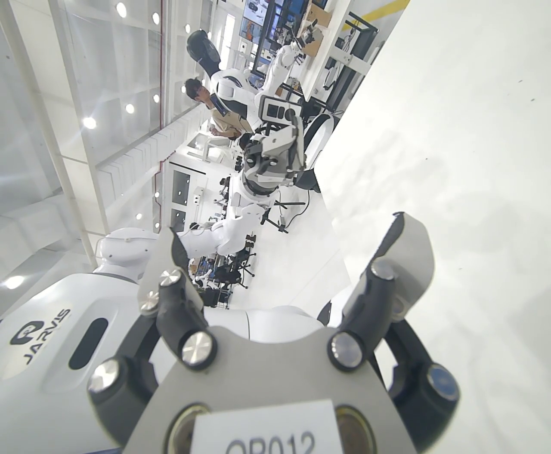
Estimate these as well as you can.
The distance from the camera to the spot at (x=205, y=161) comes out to 18.3 feet.
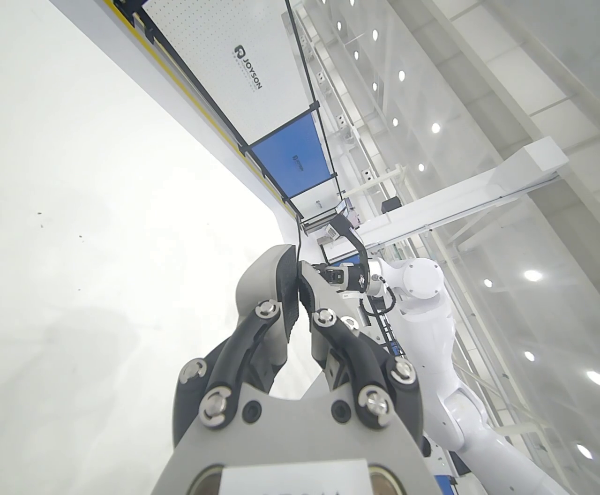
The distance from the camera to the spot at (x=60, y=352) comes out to 0.5 feet.
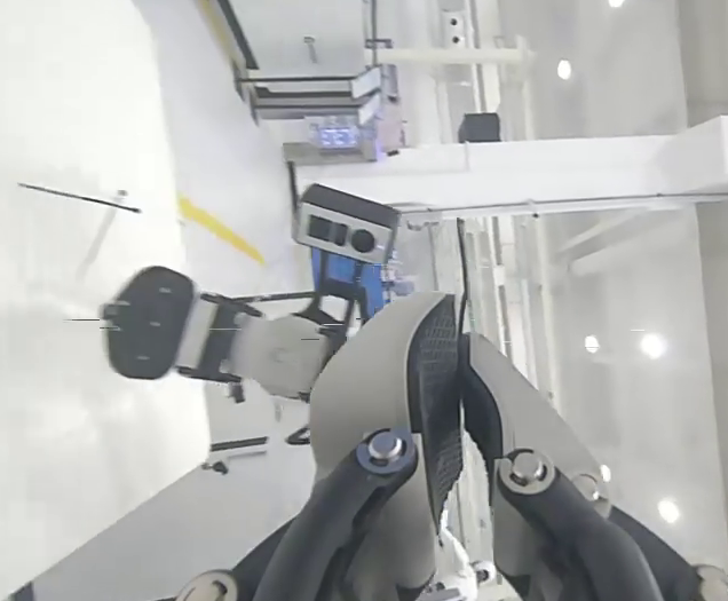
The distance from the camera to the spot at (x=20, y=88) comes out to 1.5 feet.
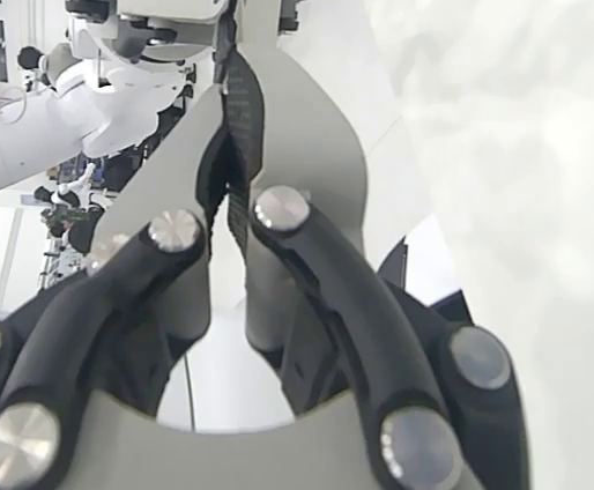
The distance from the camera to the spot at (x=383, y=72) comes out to 5.7 feet.
